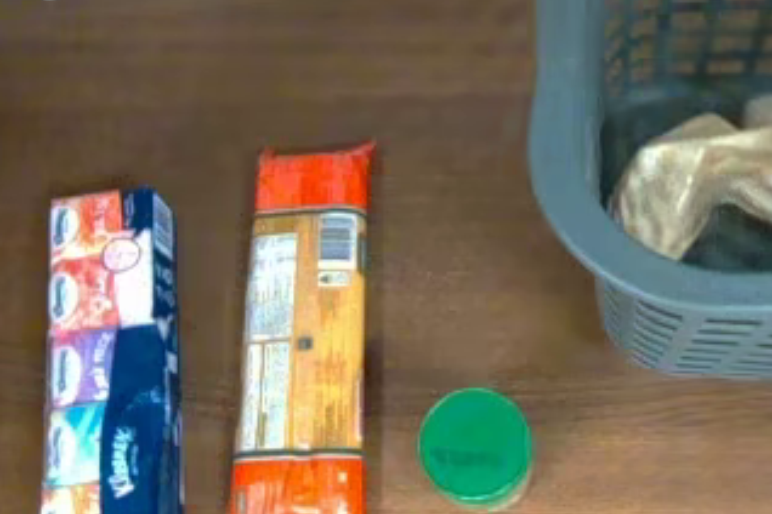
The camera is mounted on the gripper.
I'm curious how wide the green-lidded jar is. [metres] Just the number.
0.065
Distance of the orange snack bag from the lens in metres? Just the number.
0.512
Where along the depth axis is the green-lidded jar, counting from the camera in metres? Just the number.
0.461
